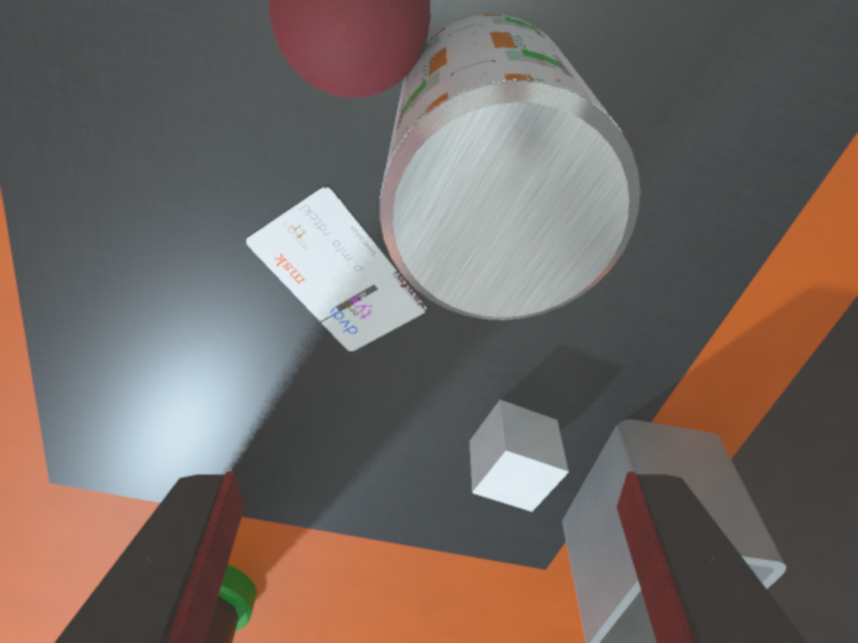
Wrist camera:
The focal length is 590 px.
Q1. Please identify which of the block located at 516,456 and the bin located at 605,536 is closest to the gripper fingertips.
A1. My pick is the block.

Q2. Sideways distance, fingertips to the card located at 337,269? Round it.
A2. Maybe 2 inches to the left.

Q3. In the direction the fingers point, how far is the ball located at 351,42 ahead of the jaws? Round it.
A3. 6 inches or so.

Q4. Would moving the gripper 4 inches in its pointing direction leave it still before the card located at 337,269? Return a boolean.
A4. true

Q5. Is the ball located at 351,42 within 0.8 inches of the gripper's line of approach? Return a boolean.
A5. false

Q6. How far does the TCP still need to travel forward to reach the level of the can located at 504,174? Round it.
A6. That'd be 3 inches.

Q7. what sideways move puts the gripper in line with the point at 130,395? Round it.
A7. Should be 7 inches to the left.

Q8. Left or right of the claw is the point at 610,165?
A8. Going by the photo, right.

